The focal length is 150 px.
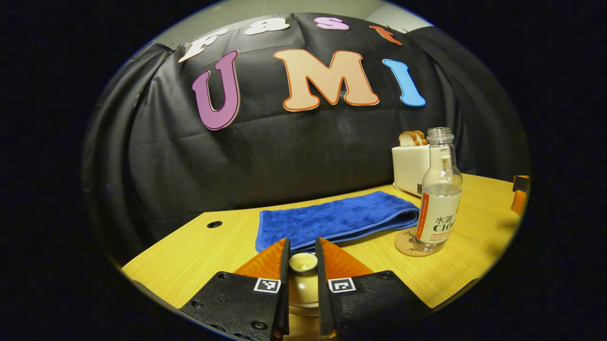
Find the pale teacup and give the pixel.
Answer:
(303, 296)

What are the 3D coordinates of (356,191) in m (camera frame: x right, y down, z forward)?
(0.193, 0.073, 0.526)

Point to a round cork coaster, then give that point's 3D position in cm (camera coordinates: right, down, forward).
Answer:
(407, 245), at (16.0, 12.7, 16.9)

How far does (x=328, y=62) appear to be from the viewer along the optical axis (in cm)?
41.1

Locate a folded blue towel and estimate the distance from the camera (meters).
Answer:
(332, 220), 0.281 meters

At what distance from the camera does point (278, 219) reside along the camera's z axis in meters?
0.323

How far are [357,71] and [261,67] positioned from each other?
35.6 cm

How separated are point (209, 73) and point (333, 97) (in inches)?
19.19

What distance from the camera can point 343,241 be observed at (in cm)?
23.5

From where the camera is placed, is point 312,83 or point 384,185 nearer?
point 312,83

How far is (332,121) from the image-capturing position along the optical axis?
1.522 feet

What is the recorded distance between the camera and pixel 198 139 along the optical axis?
1.539ft

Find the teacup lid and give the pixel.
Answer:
(302, 262)

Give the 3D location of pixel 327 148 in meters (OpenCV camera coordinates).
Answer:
(0.077, -0.091, 0.487)

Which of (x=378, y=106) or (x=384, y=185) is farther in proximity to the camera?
(x=384, y=185)

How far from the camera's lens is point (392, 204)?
0.867 feet

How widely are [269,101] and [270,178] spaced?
29.8 centimetres

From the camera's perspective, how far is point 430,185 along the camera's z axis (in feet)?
0.456

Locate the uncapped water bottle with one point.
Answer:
(441, 189)

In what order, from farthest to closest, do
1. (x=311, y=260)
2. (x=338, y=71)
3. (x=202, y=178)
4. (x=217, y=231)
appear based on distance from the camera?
(x=202, y=178)
(x=338, y=71)
(x=217, y=231)
(x=311, y=260)

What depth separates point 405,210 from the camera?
8.55 inches

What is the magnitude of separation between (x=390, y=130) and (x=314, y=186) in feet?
1.168
